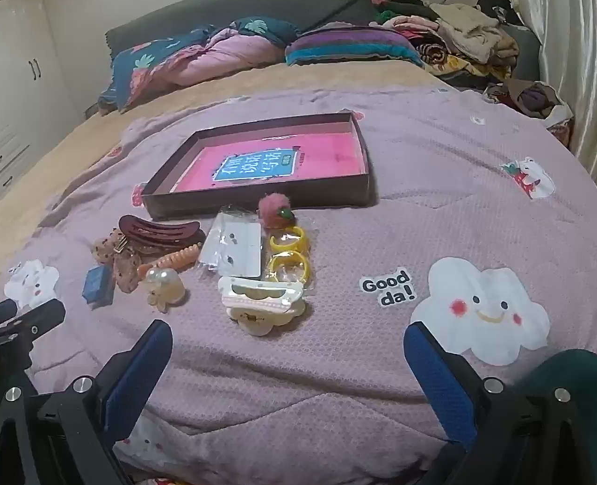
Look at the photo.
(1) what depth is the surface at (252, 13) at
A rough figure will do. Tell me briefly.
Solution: Roughly 1557 mm from the viewpoint.
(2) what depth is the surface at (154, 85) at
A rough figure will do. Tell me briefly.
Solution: Roughly 1158 mm from the viewpoint.
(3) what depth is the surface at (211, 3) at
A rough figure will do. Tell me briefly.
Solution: Roughly 1499 mm from the viewpoint.
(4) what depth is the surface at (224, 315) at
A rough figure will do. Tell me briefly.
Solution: Roughly 247 mm from the viewpoint.
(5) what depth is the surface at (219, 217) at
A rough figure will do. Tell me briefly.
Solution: Roughly 312 mm from the viewpoint.
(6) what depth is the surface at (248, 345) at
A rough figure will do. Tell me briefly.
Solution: Roughly 217 mm from the viewpoint.
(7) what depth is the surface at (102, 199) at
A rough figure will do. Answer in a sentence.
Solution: That's 444 mm.
